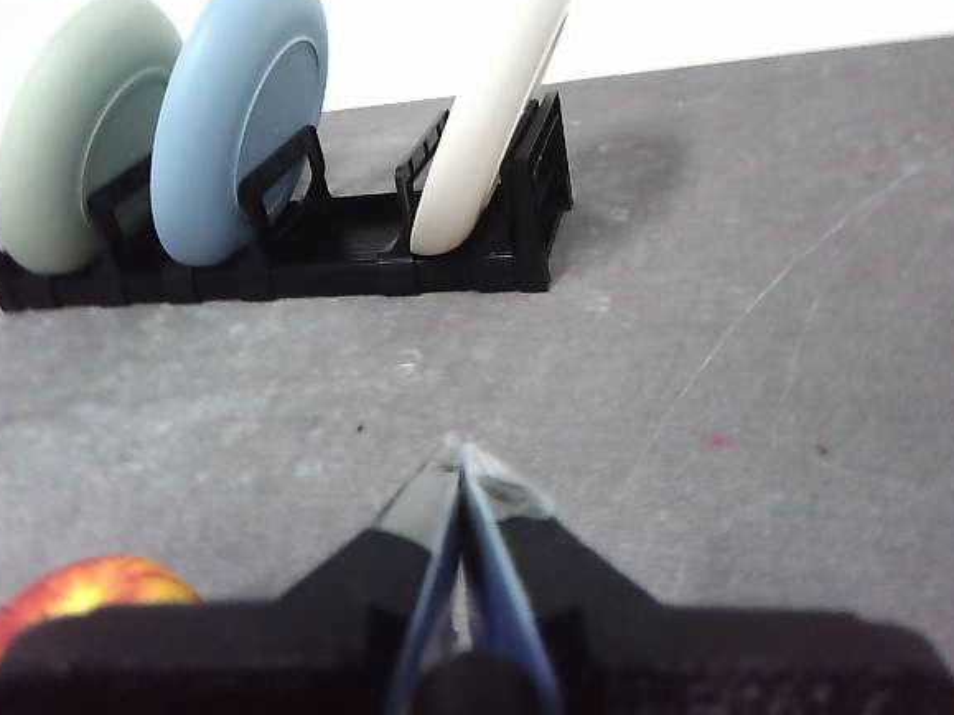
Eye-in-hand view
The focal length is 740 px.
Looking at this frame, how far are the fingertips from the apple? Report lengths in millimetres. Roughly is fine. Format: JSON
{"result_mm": 156}

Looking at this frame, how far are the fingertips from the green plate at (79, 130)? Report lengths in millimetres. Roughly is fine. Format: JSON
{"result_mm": 396}

